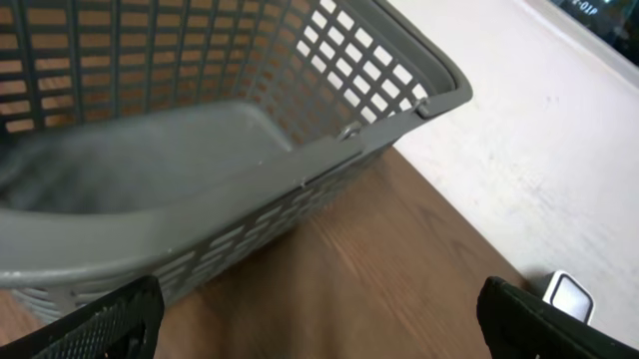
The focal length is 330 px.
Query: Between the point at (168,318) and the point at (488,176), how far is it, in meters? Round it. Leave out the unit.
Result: 0.62
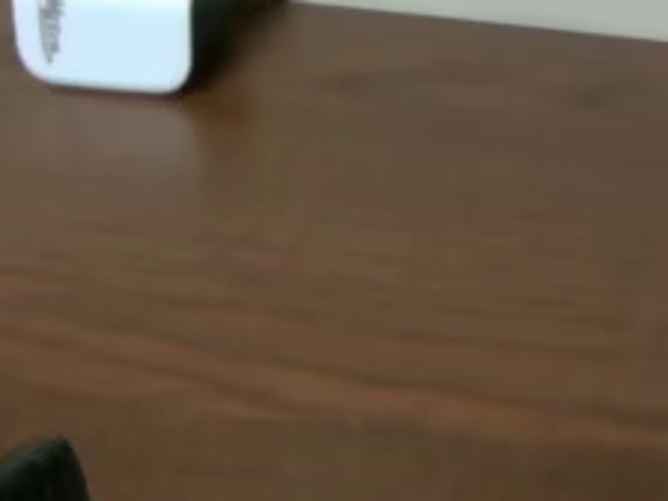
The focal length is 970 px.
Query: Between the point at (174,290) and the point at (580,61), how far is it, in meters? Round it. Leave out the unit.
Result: 0.28
